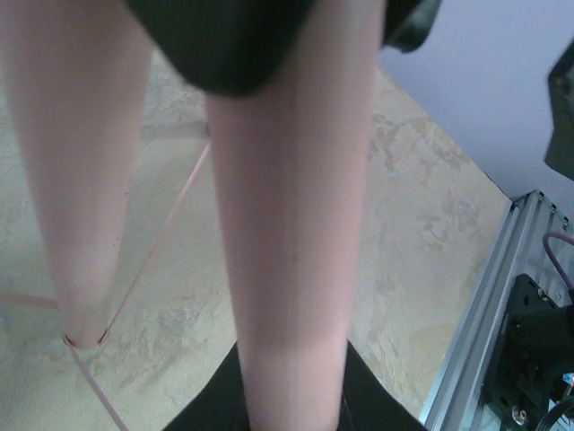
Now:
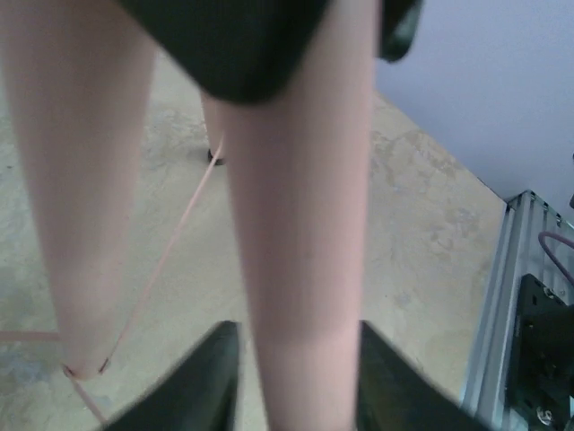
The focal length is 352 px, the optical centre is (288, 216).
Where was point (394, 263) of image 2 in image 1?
[381, 248]
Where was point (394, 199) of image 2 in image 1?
[390, 184]
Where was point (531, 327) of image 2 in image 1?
[518, 326]
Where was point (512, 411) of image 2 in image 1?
[486, 408]
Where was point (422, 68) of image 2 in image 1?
[437, 54]
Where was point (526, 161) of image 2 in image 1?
[536, 159]
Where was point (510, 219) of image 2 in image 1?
[514, 218]
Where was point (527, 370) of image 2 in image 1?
[508, 369]
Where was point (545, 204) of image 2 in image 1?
[553, 206]
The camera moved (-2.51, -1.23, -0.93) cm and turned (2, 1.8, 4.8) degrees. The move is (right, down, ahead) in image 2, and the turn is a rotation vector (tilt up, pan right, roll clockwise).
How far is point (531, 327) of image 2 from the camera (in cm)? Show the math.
In image 1: (518, 326)
Lens distortion: small
Without the rotation = (518, 326) rotated by (-2, -1.8, -4.8) degrees = (514, 318)
Parallax in x = 514 - 531 = -17 px
Pixels from centre = 514 - 288 = 226 px
Depth = (focal length × move right - pixels from centre × move ahead) / parallax = (352 × (-2.51) - 226 × (-0.93)) / (-17) = (-883.52 - (-210.18)) / (-17) = -673.34 / (-17) = 39.6 cm
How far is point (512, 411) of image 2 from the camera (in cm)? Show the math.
In image 1: (486, 408)
Lens distortion: small
Without the rotation = (486, 408) rotated by (-2, -1.8, -4.8) degrees = (491, 404)
Parallax in x = 491 - 512 = -21 px
Pixels from centre = 491 - 288 = 203 px
Depth = (focal length × move right - pixels from centre × move ahead) / parallax = (352 × (-2.51) - 203 × (-0.93)) / (-21) = (-883.52 - (-188.79)) / (-21) = -694.73 / (-21) = 33.1 cm
